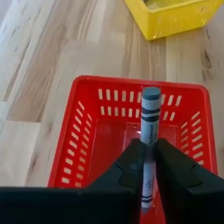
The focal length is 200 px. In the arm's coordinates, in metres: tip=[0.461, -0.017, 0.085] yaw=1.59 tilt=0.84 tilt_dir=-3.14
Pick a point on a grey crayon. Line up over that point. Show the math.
Grey crayon: pixel (148, 118)
Where the gripper would land: (150, 148)
Error right in the image ≈ -0.002 m
Error up in the image ≈ 0.007 m
Image right, in the arm's axes = (cos(yaw), sin(yaw)) = (cos(1.59), sin(1.59)) = (-0.019, 1.000)
Image up, in the arm's axes = (-sin(yaw), cos(yaw)) = (-1.000, -0.019)
Move = error right × image right + error up × image up = -0.002 × (-0.019, 1.000) + 0.007 × (-1.000, -0.019) = (-0.007, -0.002) m
Target = tip + move = (0.461, -0.017) + (-0.007, -0.002) = (0.454, -0.019) m
Length of the move = √((-0.007)² + (-0.002)²) = 0.007 m
Lined up before moving (within 0.02 m)? 0.007 < 0.02, so yes
